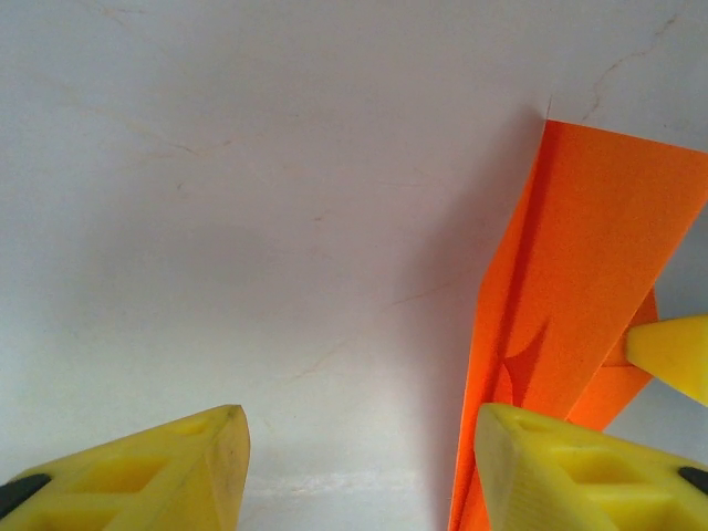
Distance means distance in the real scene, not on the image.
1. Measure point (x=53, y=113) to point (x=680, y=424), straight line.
A string stretched from point (x=53, y=113) to point (x=680, y=424) would measure 30.9 cm.
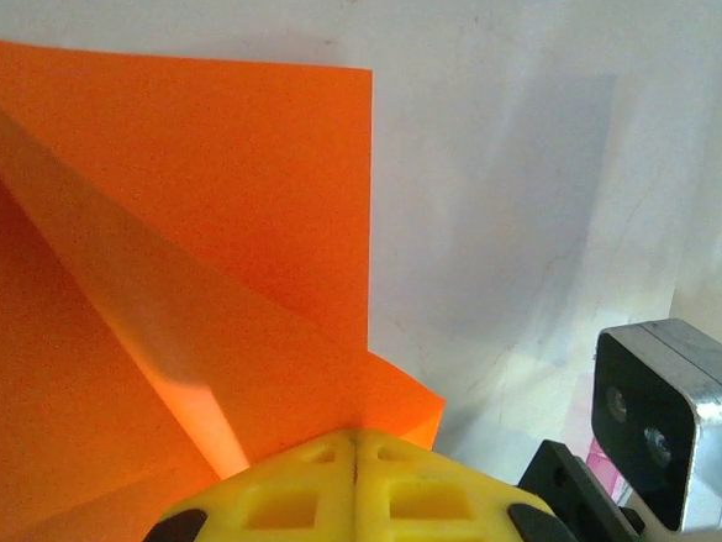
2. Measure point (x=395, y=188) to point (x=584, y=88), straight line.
A string stretched from point (x=395, y=188) to point (x=584, y=88) would measure 14.7 cm.
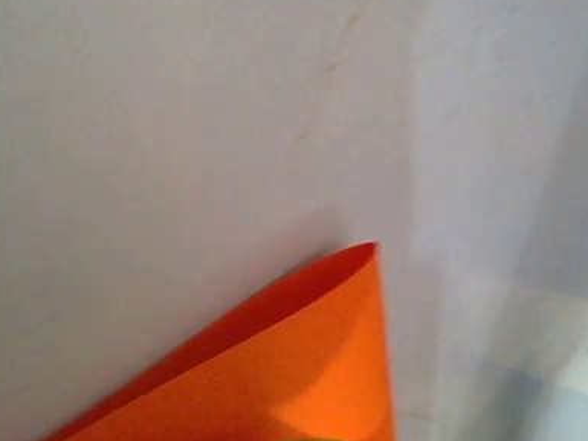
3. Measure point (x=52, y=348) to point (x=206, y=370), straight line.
A string stretched from point (x=52, y=348) to point (x=206, y=370) would measure 2.3 cm.
